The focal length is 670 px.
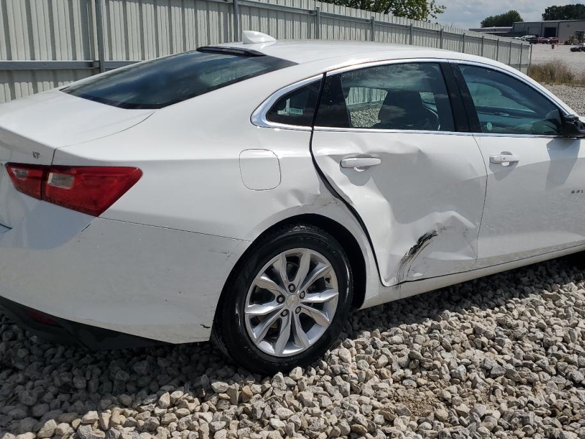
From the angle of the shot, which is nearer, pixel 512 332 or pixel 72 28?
pixel 512 332

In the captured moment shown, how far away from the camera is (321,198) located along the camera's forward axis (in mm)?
3232

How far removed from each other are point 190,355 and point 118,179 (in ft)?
3.94

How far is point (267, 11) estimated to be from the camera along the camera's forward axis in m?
11.2

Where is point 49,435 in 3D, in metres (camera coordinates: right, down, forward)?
(-1.01, 0.90, 2.87)

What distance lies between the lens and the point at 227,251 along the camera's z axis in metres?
2.96

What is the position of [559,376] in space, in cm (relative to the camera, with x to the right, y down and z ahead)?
(147, 86, 366)

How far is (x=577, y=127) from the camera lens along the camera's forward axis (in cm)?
450

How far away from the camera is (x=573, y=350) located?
3.93 metres

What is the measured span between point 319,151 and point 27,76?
5.63 m

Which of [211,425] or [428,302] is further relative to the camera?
[428,302]

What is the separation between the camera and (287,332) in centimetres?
333

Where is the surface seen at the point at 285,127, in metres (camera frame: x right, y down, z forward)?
(-0.03, -0.45, 3.25)

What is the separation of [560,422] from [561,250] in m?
1.76

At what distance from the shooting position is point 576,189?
4.58m

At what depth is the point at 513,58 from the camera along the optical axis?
85.4ft

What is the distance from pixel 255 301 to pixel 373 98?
1.31m

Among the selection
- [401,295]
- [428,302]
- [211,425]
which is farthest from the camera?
[428,302]

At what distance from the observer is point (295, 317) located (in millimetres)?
3333

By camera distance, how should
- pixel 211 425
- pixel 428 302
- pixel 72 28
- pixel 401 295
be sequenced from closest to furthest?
pixel 211 425, pixel 401 295, pixel 428 302, pixel 72 28

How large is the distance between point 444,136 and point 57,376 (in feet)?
7.87

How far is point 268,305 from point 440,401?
998 millimetres
